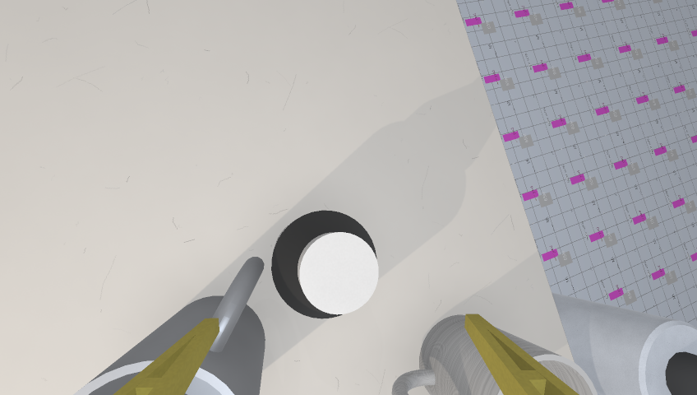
[request] Depth to the spot at x=528, y=202, please.
[reply] 1.019 m
[request] Is the distance from the camera to the bottle at pixel x=325, y=265 greater than the distance to the spot at x=71, y=2?
[reply] no
[request] From where this photo was taken, how far away is the mug at pixel x=220, y=362?
[reply] 0.121 m
[request] Tell me the distance from the viewpoint to the spot at x=540, y=30.
[reply] 1.107 m
[request] Is the spot at x=115, y=183 nearer the camera than the spot at x=588, y=161, or is it the reverse?
[reply] the spot at x=115, y=183
